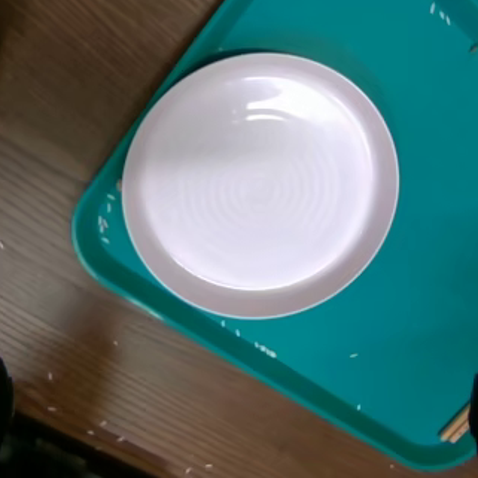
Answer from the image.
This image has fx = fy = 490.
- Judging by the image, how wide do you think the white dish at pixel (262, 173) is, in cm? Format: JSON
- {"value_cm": 19.1}
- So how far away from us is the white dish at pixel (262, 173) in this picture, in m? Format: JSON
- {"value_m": 0.337}
